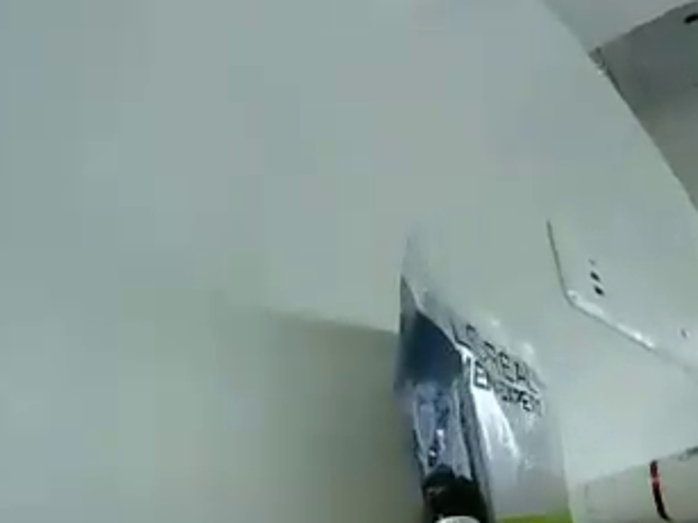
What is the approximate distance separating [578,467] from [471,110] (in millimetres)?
202

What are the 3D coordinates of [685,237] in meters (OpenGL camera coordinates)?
(0.531, 0.067, -0.646)

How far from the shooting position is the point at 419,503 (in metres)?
0.121

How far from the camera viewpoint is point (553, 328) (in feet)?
0.705

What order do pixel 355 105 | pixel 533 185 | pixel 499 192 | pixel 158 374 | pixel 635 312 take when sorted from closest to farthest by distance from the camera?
pixel 158 374 < pixel 355 105 < pixel 499 192 < pixel 533 185 < pixel 635 312

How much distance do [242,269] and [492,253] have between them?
4.82 inches

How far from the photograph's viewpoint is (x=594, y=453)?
0.615 ft

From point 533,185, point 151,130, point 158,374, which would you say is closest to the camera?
point 158,374

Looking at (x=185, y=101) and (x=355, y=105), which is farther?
(x=355, y=105)

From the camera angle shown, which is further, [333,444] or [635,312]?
[635,312]

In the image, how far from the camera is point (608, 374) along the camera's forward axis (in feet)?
0.768

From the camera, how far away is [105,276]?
0.333 ft

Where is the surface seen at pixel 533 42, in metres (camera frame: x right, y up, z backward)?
(0.176, 0.252, -0.466)

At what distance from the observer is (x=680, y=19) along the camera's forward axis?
238.4 centimetres

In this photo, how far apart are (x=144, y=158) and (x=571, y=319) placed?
0.214 meters

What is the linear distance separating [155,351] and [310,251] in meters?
0.057

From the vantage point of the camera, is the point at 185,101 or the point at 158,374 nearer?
the point at 158,374

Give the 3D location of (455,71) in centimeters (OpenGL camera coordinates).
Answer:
(5.6, 11.9, -27.8)

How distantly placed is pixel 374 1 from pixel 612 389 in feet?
0.868

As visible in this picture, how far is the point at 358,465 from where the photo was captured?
0.117 metres

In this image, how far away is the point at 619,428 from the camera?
0.215 meters

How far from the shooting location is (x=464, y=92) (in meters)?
0.272
